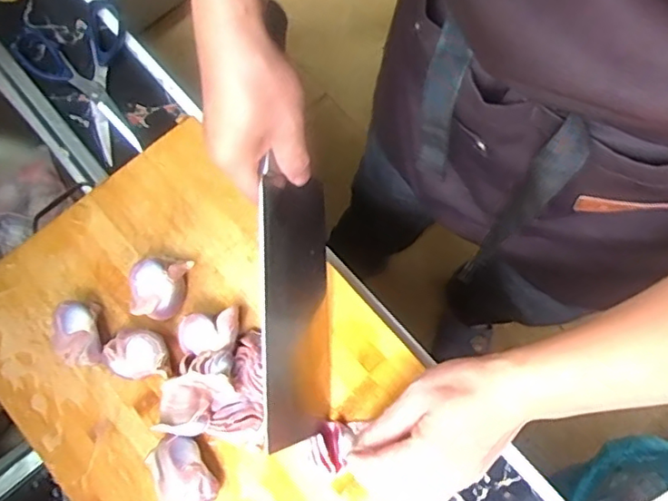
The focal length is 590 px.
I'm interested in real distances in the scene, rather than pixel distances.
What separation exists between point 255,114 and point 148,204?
0.624 ft

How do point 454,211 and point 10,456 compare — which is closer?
point 10,456

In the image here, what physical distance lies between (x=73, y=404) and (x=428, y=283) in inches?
31.87

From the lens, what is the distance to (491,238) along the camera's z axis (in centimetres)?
45.8

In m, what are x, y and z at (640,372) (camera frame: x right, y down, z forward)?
(0.176, 0.070, 0.338)

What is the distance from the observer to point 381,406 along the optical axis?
1.551 feet

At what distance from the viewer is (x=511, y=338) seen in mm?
1108

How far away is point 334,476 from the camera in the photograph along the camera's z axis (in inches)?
17.60

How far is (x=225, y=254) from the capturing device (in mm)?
500

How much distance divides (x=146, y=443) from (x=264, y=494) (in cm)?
10.0

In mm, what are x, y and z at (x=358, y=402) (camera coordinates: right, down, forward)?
(20, 121, 467)

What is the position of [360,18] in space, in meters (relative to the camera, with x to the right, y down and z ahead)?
(0.067, -0.584, 1.477)

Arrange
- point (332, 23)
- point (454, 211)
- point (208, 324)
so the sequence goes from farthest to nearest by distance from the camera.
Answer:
point (332, 23) → point (454, 211) → point (208, 324)

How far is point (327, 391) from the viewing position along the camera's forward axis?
47.7 cm

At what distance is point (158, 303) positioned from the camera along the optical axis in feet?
1.523

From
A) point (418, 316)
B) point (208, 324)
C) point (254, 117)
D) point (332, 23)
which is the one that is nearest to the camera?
point (254, 117)

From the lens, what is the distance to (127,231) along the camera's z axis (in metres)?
0.505

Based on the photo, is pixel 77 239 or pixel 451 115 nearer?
pixel 451 115

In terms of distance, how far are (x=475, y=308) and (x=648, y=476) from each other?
0.392 m

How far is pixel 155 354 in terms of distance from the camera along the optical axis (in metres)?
0.449

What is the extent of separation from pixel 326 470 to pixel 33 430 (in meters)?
0.231

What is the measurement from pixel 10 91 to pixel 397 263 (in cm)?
74.4

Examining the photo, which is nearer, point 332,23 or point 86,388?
point 86,388
